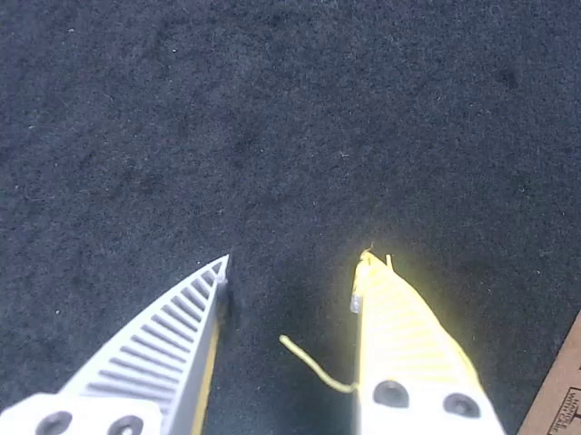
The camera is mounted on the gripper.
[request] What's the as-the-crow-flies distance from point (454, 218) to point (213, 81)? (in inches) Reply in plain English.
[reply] The distance from point (454, 218) to point (213, 81) is 4.9 inches.
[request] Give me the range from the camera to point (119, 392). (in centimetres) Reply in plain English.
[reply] The camera sees point (119, 392) at a depth of 8.3 centimetres.
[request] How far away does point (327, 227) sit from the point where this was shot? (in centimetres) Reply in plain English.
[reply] Looking through the camera, point (327, 227) is about 18.0 centimetres away.
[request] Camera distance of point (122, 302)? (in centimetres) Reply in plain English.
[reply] The depth of point (122, 302) is 16.2 centimetres.
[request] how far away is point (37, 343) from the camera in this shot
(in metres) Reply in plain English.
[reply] The distance from the camera to point (37, 343) is 0.155 metres.
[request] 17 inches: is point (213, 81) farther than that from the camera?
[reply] no
